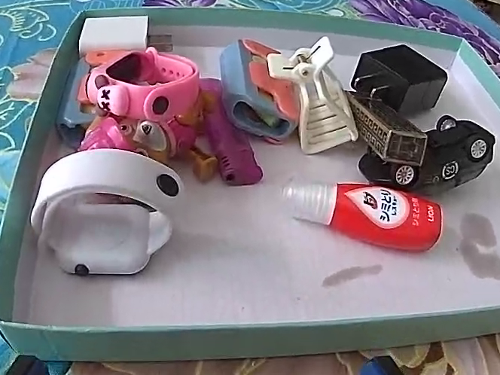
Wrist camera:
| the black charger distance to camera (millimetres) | 236 |
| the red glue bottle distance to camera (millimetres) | 191 |
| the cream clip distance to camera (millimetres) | 219 |
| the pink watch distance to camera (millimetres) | 184 |
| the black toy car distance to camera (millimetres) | 198 |
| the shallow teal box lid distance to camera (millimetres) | 155 |
